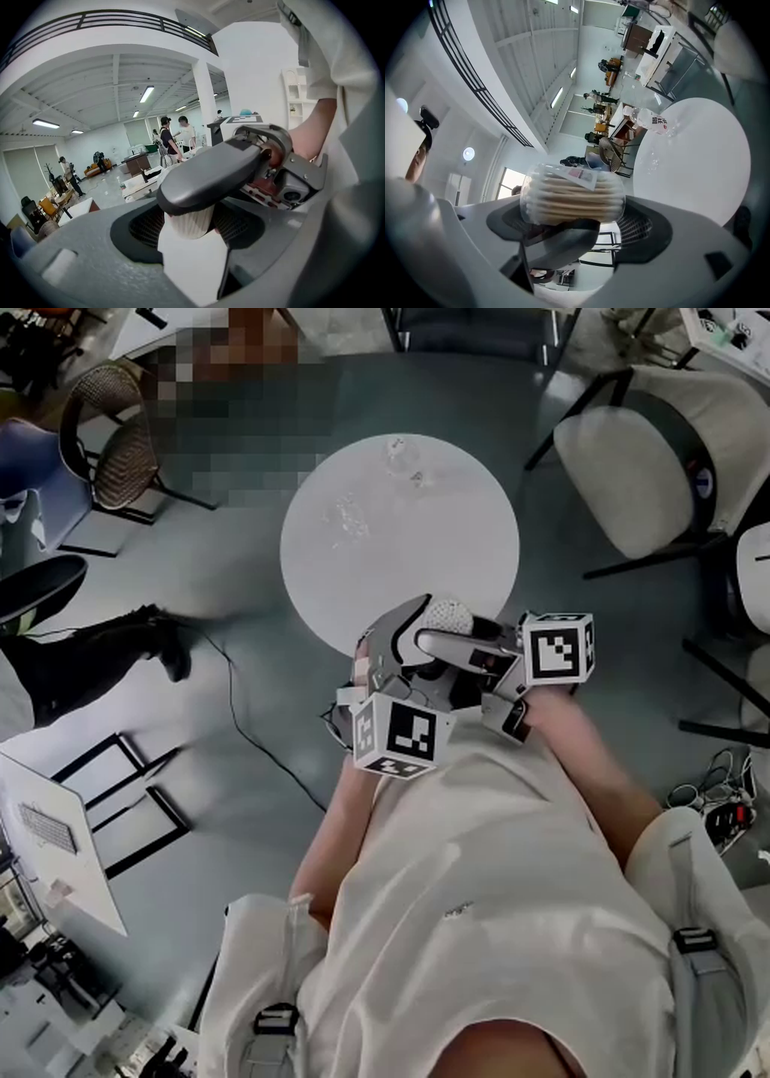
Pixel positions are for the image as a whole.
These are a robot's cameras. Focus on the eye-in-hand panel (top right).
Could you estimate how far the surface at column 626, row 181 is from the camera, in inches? 64.0 inches
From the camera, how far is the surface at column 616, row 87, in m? 4.118 meters
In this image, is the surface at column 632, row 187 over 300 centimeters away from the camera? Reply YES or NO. NO
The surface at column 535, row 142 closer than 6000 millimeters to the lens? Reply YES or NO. YES
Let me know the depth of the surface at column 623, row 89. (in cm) 305.0 centimeters
